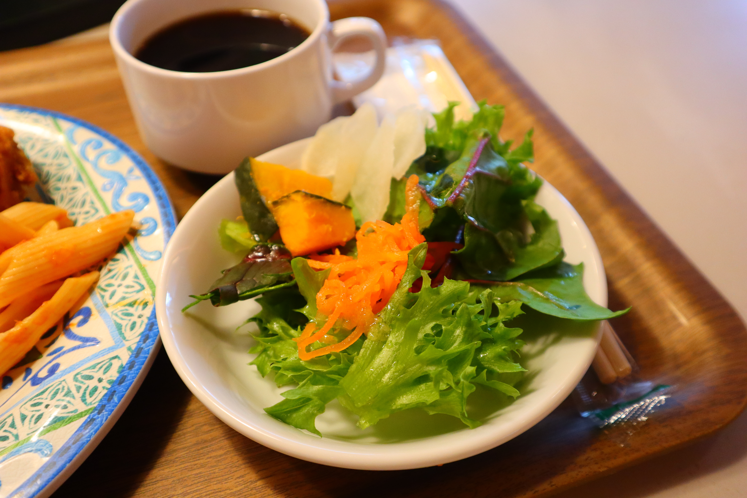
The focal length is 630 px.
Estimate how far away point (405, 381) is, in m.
0.190
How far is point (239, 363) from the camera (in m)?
0.219
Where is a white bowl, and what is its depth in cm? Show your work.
Pixel: (343, 441)
Endpoints: (160, 325), (574, 385)
Size in pixels = √((574 − 160)² + (385 − 325)²) = 418 px
True size ≈ 13.4 cm
Depth = focal length × true size ÷ size in pixels = 630 × 13.4 ÷ 418 = 20.2 cm
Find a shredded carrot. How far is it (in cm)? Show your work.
Pixel: (363, 278)
Endpoints: (305, 360), (420, 193)
Size in pixels = √((420 − 305)² + (360 − 193)²) = 203 px
True size ≈ 6.6 cm
Depth = focal length × true size ÷ size in pixels = 630 × 6.6 ÷ 203 = 20.5 cm
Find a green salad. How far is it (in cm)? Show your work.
Pixel: (397, 266)
Endpoints: (191, 304), (556, 224)
Size in pixels = √((556 − 191)² + (304 − 224)²) = 374 px
True size ≈ 12.9 cm
Depth = focal length × true size ÷ size in pixels = 630 × 12.9 ÷ 374 = 21.7 cm
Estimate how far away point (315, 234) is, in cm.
22.3
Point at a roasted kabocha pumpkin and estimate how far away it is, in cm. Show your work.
Pixel: (312, 222)
Endpoints: (272, 213), (355, 231)
Size in pixels = √((355 − 272)² + (231 − 213)²) = 85 px
True size ≈ 3.0 cm
Depth = focal length × true size ÷ size in pixels = 630 × 3.0 ÷ 85 = 22.2 cm
